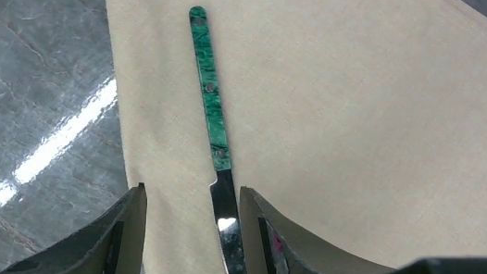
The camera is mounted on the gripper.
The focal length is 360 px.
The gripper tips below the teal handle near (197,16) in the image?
Yes.
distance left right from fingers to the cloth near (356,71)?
The left-right offset of the cloth with respect to the end effector is 4.6in to the right.
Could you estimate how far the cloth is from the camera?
The cloth is at a depth of 10.2in.
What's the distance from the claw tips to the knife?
Distance from the fingertips to the knife: 4.4in.
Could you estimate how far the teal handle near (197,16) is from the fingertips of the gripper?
From the end effector fingertips to the teal handle it is 6.1in.
